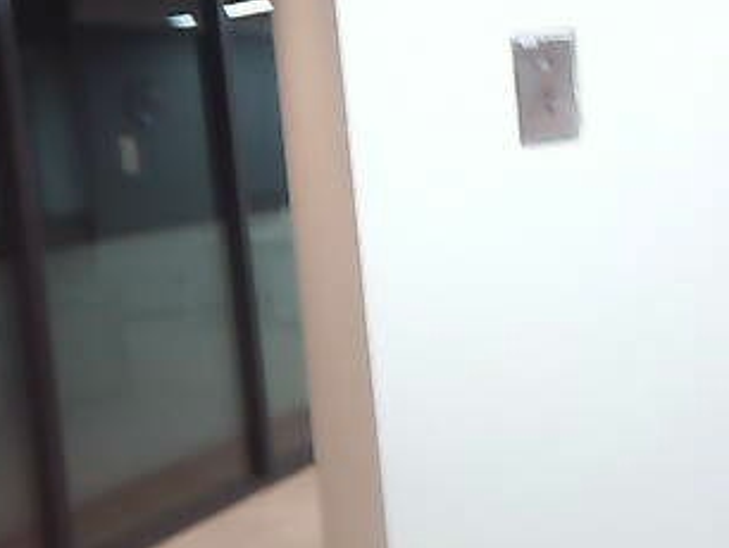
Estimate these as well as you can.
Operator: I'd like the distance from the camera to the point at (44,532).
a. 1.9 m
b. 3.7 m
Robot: b
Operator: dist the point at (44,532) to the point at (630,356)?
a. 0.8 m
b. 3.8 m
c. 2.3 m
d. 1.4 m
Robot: c
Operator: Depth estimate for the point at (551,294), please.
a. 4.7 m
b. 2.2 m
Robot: b
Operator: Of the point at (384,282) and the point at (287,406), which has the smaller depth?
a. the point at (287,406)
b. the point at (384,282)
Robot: b
